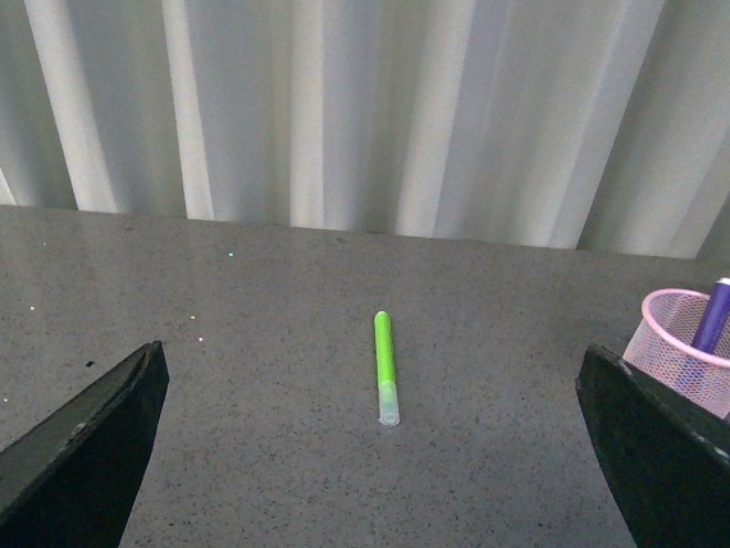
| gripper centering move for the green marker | Right: 4.8 centimetres; down: 24.6 centimetres. |
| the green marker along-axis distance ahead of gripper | 23.6 centimetres. |
